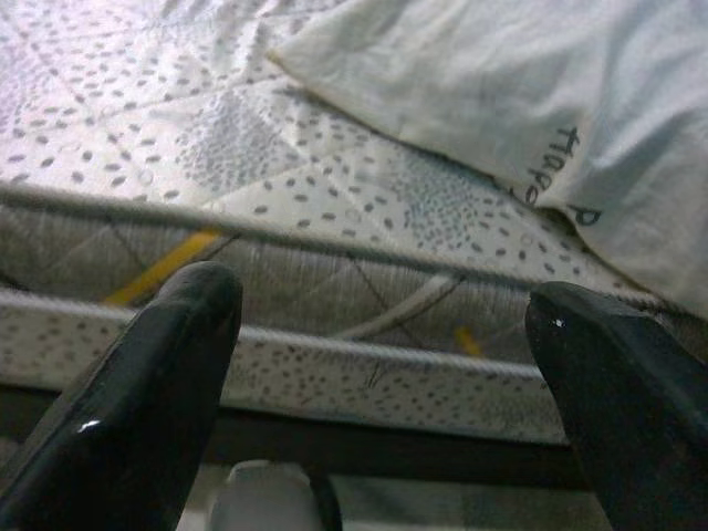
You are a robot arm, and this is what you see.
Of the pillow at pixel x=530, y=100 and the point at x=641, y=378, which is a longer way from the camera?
The pillow at pixel x=530, y=100 is the more distant one.
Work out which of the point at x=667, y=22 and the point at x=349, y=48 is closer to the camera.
The point at x=667, y=22 is nearer the lens.
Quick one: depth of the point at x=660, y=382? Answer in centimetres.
The point at x=660, y=382 sits about 6.1 cm away.
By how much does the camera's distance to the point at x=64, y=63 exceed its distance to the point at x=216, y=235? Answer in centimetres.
6.1 cm behind.
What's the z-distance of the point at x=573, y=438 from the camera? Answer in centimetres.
8.3 cm.
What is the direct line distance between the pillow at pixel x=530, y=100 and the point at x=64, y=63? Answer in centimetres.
About 31.3 cm, straight-line.
